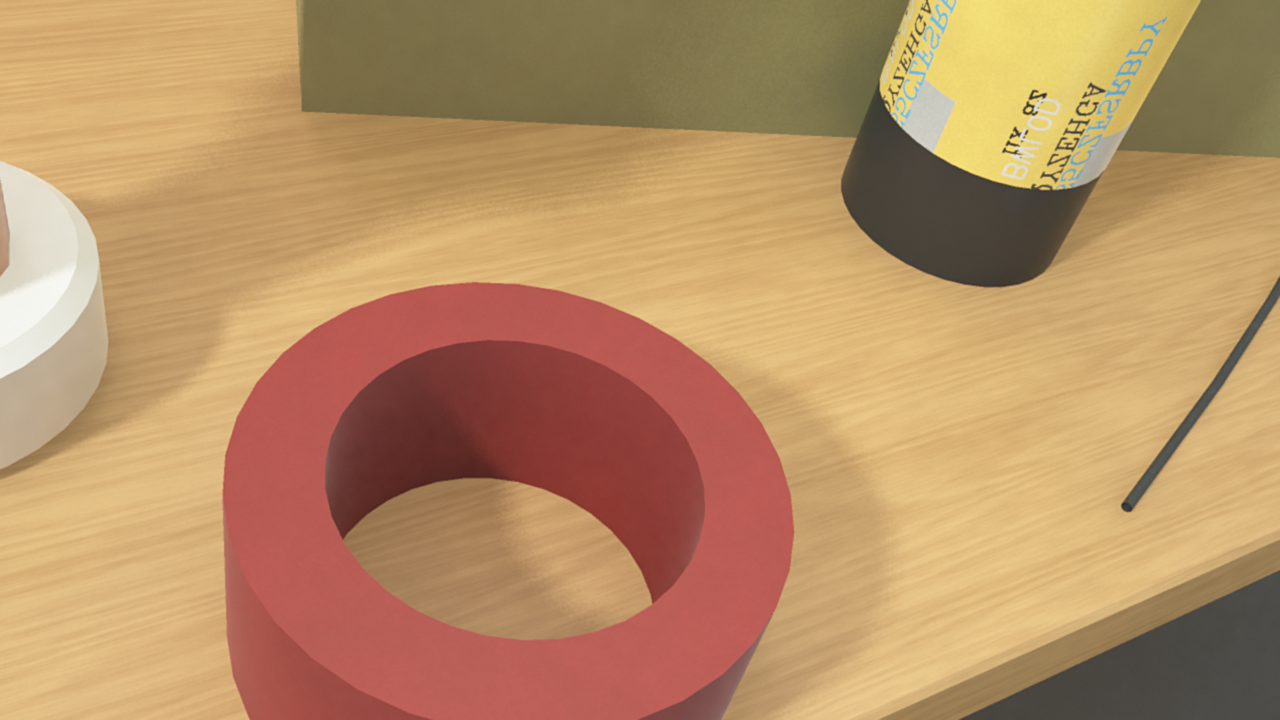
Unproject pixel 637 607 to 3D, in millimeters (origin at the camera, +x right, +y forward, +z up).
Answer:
(-1, 301, -57)

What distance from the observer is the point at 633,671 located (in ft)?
0.764

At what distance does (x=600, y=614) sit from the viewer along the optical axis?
0.976 feet

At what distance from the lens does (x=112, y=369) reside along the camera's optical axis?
31.8 centimetres

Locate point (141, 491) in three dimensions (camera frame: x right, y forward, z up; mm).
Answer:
(-113, 295, -30)

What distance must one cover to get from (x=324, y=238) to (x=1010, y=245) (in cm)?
20.7

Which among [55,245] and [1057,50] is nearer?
[55,245]

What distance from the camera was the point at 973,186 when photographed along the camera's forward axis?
0.388 meters

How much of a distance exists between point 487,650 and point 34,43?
0.279 m

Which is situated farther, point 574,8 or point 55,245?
point 574,8

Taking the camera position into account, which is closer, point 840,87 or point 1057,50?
point 1057,50

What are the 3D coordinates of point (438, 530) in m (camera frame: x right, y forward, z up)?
(-0.047, 0.305, -0.040)

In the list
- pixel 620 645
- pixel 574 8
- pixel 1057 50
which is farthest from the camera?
pixel 574 8

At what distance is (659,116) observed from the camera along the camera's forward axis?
1.428 ft

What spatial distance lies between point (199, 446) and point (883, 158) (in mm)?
222

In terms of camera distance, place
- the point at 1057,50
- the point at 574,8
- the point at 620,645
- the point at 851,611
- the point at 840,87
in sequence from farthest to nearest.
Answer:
1. the point at 840,87
2. the point at 574,8
3. the point at 1057,50
4. the point at 851,611
5. the point at 620,645

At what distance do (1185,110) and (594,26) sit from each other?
9.10 inches

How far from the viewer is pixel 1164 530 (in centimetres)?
35.4

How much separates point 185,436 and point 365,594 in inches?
3.90

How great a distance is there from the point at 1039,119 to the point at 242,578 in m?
0.253

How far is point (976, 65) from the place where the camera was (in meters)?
0.366

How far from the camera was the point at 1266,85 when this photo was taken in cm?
48.2

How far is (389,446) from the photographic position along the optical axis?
292 millimetres
